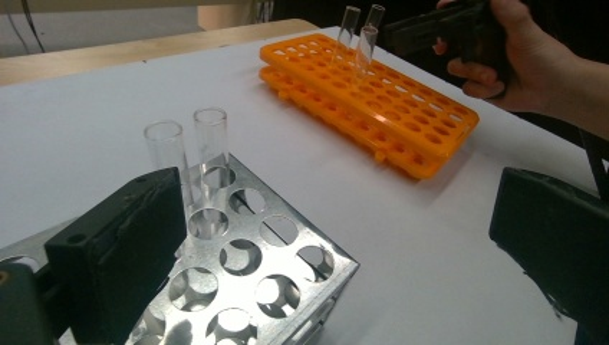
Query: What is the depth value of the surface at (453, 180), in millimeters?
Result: Depth: 334 mm.
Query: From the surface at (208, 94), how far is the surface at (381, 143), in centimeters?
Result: It's about 20.4 cm.
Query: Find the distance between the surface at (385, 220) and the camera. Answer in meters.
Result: Estimated at 0.273 m.
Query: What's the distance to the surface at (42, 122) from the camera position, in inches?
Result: Depth: 10.9 in.
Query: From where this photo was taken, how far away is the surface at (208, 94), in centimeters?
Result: Somewhere near 36.3 cm.
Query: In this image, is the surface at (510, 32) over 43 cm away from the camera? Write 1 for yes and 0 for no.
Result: 0
